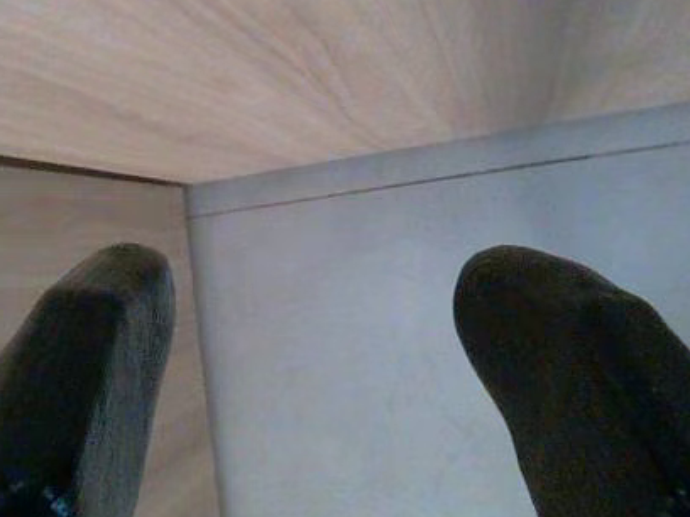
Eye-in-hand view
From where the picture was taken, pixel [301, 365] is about 758 millimetres away.
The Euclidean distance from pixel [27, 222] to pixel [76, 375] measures 457 millimetres.
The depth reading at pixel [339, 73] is 354 millimetres.
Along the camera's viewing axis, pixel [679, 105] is 637 millimetres out.
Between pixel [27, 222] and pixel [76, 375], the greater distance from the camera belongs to pixel [27, 222].
